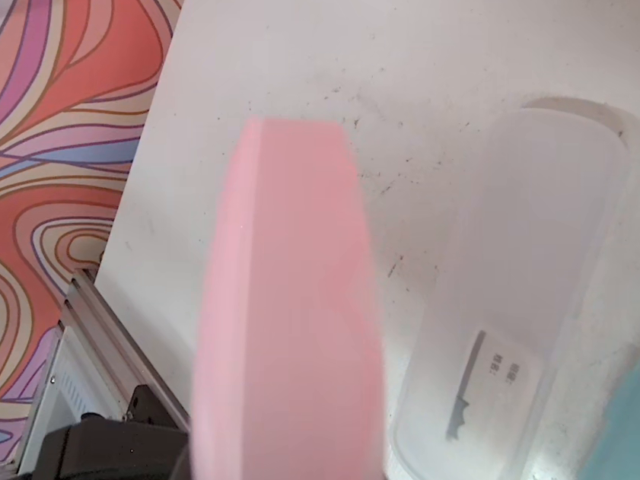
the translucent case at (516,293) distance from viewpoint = 30.9 cm
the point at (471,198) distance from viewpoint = 32.9 cm
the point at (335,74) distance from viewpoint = 41.1 cm
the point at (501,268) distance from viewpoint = 31.5 cm
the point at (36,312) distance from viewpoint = 64.7 cm
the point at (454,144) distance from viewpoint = 34.3 cm
